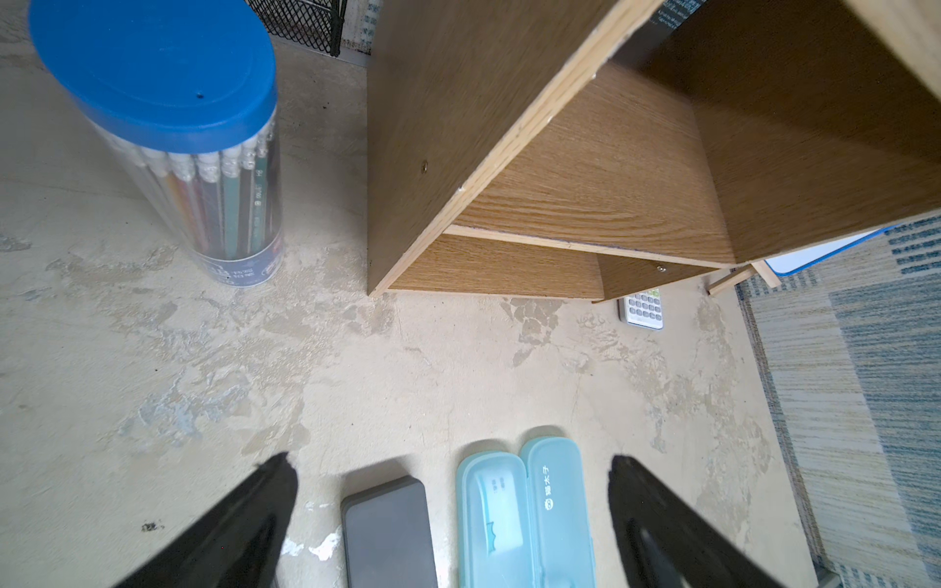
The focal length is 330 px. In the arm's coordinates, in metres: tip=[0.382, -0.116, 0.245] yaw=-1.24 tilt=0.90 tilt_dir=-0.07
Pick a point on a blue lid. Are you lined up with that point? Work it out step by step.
Blue lid: pixel (177, 128)
Where the gripper would land if lowered straight down: (342, 431)
Error right in the image ≈ -0.093 m
Error up in the image ≈ 0.101 m
Image right, in the arm's axes = (cos(yaw), sin(yaw)) = (cos(-1.24), sin(-1.24)) = (0.325, -0.946)
Image up, in the arm's axes = (-sin(yaw), cos(yaw)) = (0.946, 0.325)
Move = error right × image right + error up × image up = -0.093 × (0.325, -0.946) + 0.101 × (0.946, 0.325) = (0.065, 0.121) m
Goal = tip + move = (0.382, -0.116) + (0.065, 0.121) = (0.447, 0.005) m
Length of the move = √(0.065² + 0.121²) = 0.137 m
Lined up (within 0.02 m)? 0.137 ≥ 0.02, so no
